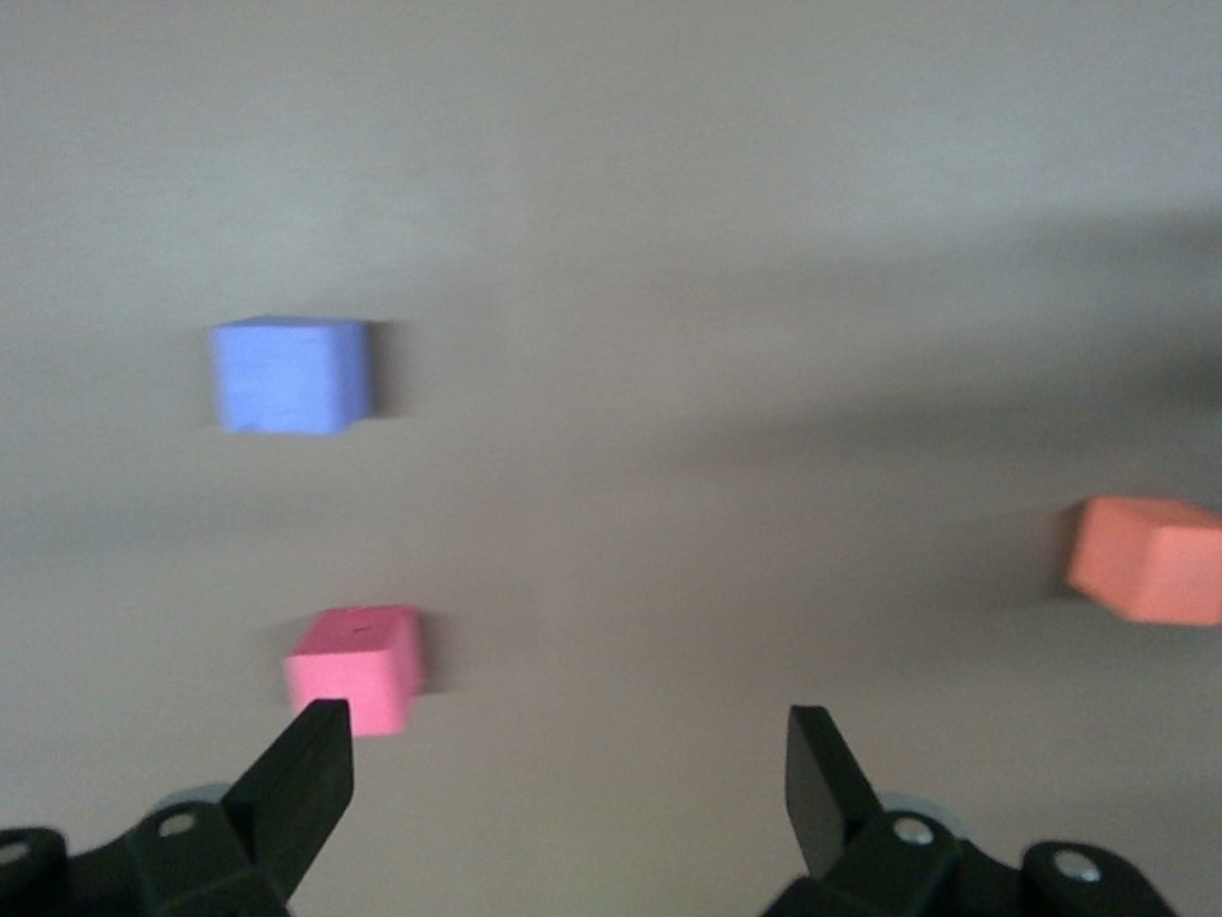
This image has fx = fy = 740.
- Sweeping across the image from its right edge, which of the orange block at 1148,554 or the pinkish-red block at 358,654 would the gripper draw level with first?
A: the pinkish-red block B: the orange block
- B
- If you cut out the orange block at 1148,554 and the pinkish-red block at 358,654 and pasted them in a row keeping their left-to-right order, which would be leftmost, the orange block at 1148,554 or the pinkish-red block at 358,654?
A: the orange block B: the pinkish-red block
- B
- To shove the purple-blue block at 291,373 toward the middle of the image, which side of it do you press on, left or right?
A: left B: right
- A
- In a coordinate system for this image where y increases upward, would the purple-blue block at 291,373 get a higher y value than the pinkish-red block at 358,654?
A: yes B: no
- A
